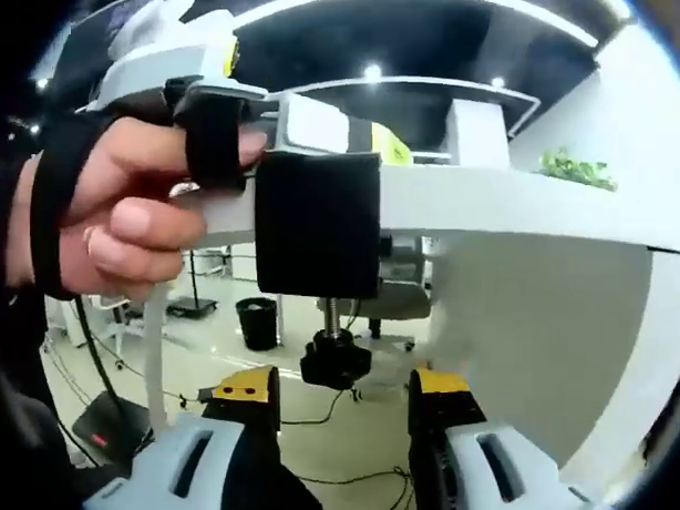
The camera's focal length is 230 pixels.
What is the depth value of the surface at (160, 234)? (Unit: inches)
2.9 in, roughly.
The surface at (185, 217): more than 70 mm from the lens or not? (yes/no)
yes
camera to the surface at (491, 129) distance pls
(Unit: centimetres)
235.5 cm, roughly.
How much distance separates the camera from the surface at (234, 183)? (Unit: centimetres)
Depth: 8.2 cm.
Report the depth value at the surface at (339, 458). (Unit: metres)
0.561 m, roughly.
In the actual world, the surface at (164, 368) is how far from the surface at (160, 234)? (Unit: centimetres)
About 142.4 cm.
